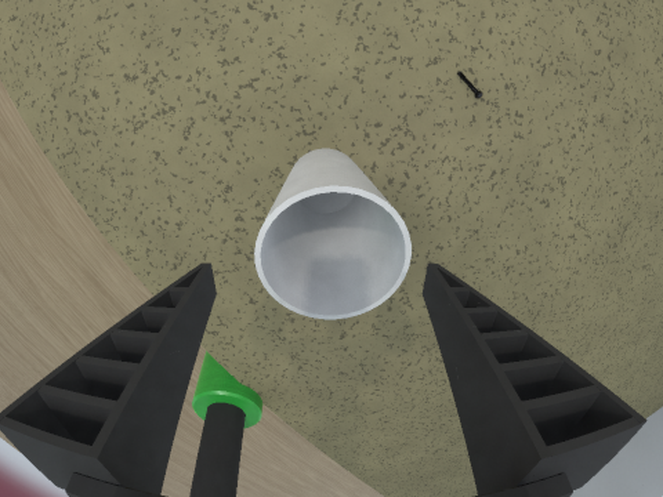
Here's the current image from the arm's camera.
between the bolt at x=470, y=84 and the surface at x=183, y=232 which is further from camera
the surface at x=183, y=232
The cup at x=332, y=240 is how far from the camera? Roughly is fine.
0.25 m
Who's closer to the camera, the surface at x=542, y=192 or the surface at x=359, y=28?
the surface at x=359, y=28
Work out how far the surface at x=40, y=137 is from the camera's viewpoint. Roughly is fine.
0.22 m
What distance is the surface at x=318, y=166 from the camera at? Roughly is fine.
0.20 m
What's the distance to the surface at x=263, y=362 from the camera position? Roughly is fine.
0.37 m
Checking: how far is the surface at x=0, y=318 from my camera right now? Roughly is fine.
1.29 m
